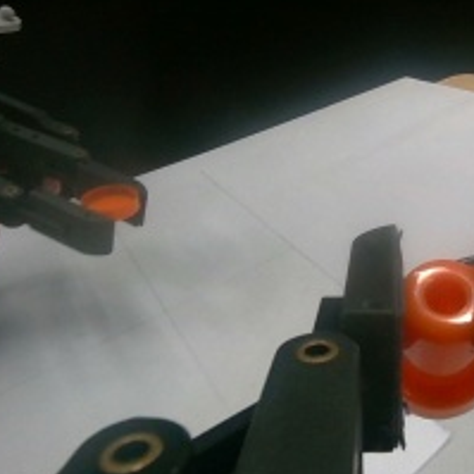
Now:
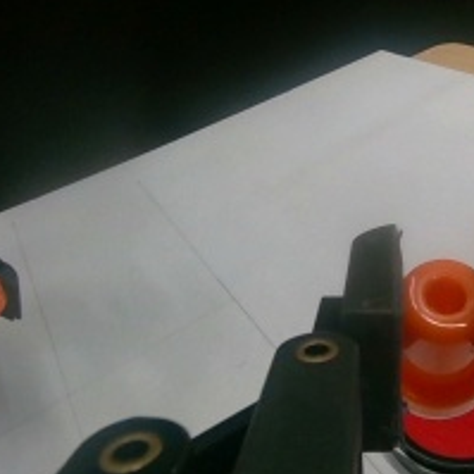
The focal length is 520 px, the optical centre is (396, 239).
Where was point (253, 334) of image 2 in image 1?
[314, 270]
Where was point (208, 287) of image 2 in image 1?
[272, 241]
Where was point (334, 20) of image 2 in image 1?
[363, 52]
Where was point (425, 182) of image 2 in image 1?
[449, 168]
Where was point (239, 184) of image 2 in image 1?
[290, 172]
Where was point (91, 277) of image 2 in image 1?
[171, 236]
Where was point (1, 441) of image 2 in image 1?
[115, 341]
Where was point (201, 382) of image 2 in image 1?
[274, 301]
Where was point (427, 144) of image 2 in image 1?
[450, 142]
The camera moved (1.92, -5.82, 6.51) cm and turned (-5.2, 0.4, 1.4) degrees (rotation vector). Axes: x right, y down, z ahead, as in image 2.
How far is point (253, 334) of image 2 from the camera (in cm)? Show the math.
Same point in image 1: (314, 270)
Lens distortion: small
Corrected for the turn = (314, 270) rotated by (5.2, -0.4, -1.4) degrees = (311, 225)
Shift in y = 225 - 334 = -109 px
Pixels from centre = 225 - 239 = -14 px
Depth = (focal length * move down - pixels from centre * move ahead) / shift = (520 * (-5.82) - (-14) * 6.51) / (-109) = (-3026.4 - (-91.14)) / (-109) = -2935.26 / (-109) = 26.9 cm
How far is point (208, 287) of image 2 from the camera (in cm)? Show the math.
Same point in image 1: (272, 241)
Lens distortion: small
Corrected for the turn = (272, 241) rotated by (5.2, -0.4, -1.4) degrees = (267, 197)
Shift in y = 197 - 287 = -90 px
Pixels from centre = 197 - 239 = -42 px
Depth = (focal length * move down - pixels from centre * move ahead) / shift = (520 * (-5.82) - (-42) * 6.51) / (-90) = (-3026.4 - (-273.42)) / (-90) = -2752.98 / (-90) = 30.6 cm
